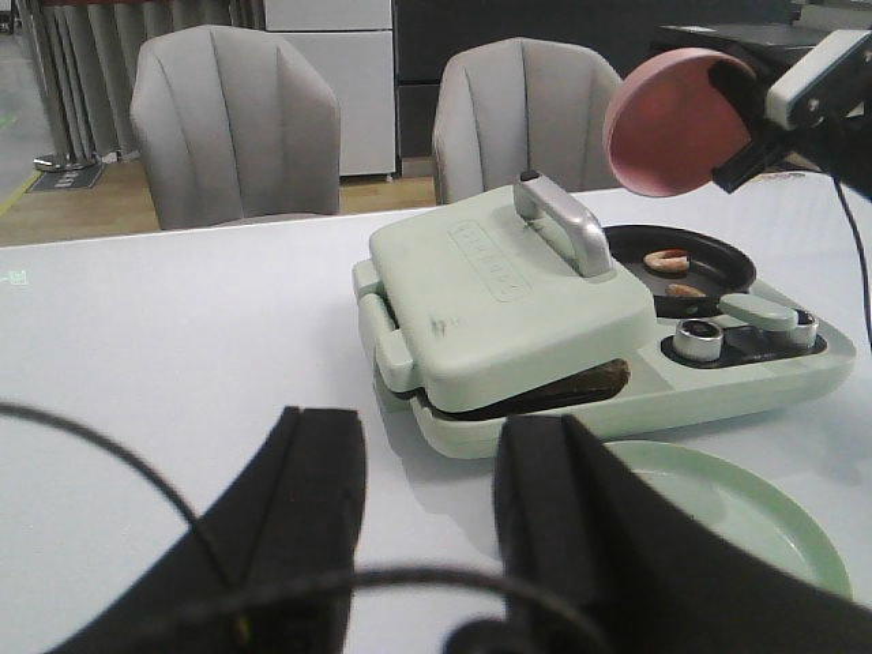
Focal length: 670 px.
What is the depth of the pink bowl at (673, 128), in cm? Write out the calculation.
Actual size ≈ 13.0 cm
Edges: (671, 194), (683, 49)
Apparent size = √((683 − 671)² + (194 − 49)²) = 145 px
Depth = focal length × actual size / apparent size = 670 × 13.0 / 145 = 60.1 cm
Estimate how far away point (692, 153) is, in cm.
59.9
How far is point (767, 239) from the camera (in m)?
0.862
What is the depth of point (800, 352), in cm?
51.2
